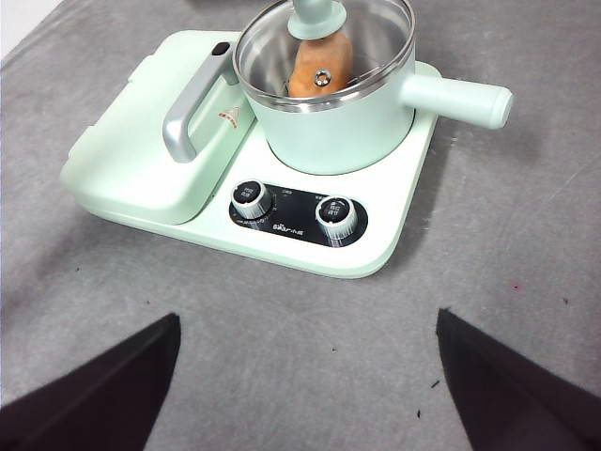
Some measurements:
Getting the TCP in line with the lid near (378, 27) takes 2 inches to the right and 4 inches up.
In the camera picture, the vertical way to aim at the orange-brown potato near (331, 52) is up.
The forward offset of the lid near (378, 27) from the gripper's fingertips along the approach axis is 12 inches.
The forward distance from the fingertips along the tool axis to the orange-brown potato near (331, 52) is 11 inches.
